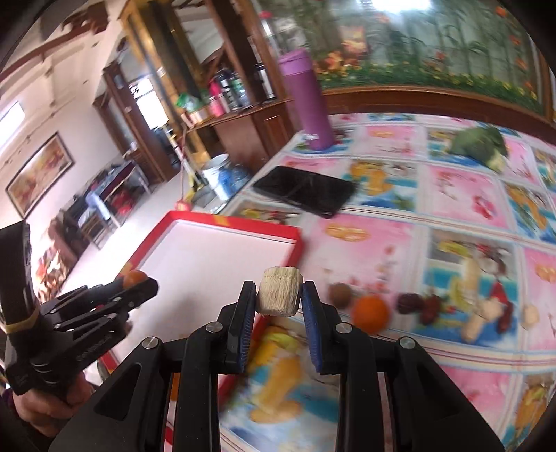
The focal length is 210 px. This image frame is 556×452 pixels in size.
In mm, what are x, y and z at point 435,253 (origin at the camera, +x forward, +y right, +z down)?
(176, 165, 22)

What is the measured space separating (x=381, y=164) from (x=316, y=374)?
0.319 meters

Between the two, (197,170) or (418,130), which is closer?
(418,130)

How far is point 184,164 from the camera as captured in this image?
6.845ft

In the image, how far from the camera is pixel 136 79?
9.255ft

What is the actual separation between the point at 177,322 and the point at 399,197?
32.0 cm

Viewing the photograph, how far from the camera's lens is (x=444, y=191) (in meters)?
0.224

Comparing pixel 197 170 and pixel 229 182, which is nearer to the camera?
pixel 229 182

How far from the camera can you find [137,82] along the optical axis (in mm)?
2879

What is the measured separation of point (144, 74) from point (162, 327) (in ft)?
16.846

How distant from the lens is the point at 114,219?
8.886ft

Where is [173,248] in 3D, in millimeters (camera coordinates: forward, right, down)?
(312, -163, 26)

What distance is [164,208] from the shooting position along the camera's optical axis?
248.5 centimetres

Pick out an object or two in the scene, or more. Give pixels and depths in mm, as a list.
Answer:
- orange (135, 277): 172 mm
- black phone (306, 191): 305 mm
- purple bottle (308, 101): 352 mm
- brown round fruit (340, 295): 169 mm

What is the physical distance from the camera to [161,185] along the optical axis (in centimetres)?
331.7

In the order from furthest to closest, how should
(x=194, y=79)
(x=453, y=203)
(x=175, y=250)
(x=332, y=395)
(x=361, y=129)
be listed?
(x=194, y=79) → (x=361, y=129) → (x=175, y=250) → (x=453, y=203) → (x=332, y=395)

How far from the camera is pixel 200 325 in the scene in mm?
204

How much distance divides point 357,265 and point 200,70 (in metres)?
2.264
